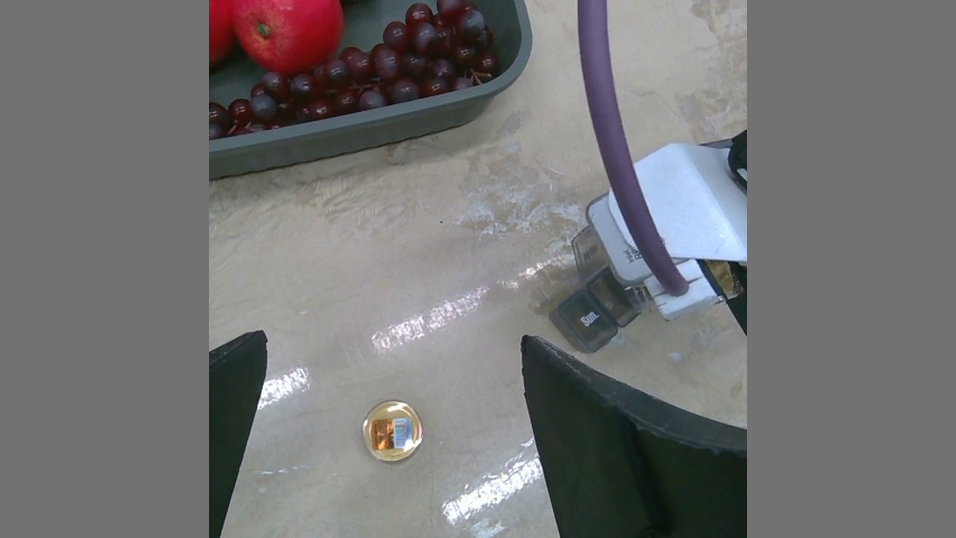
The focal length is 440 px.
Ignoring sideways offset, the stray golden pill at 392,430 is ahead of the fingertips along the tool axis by 2.8 centimeters.
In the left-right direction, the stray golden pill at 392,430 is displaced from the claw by 0.7 centimeters to the left.
